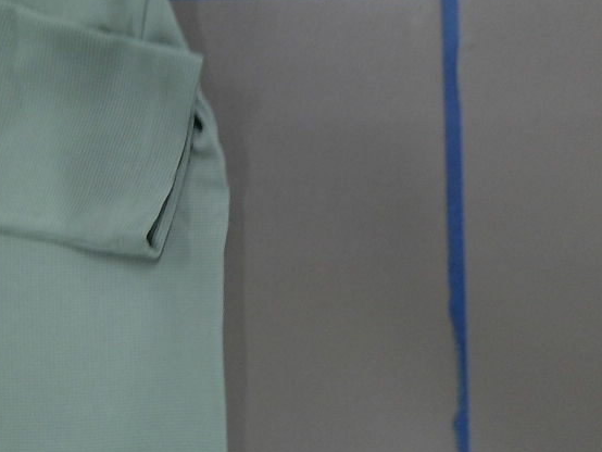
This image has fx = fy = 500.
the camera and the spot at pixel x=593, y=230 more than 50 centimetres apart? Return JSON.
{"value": false}

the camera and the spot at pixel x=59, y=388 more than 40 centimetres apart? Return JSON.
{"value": false}

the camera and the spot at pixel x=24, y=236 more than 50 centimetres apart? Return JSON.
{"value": false}

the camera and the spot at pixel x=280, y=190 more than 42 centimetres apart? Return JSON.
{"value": false}

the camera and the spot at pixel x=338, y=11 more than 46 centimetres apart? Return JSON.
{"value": false}

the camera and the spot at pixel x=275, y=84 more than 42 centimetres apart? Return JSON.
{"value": false}

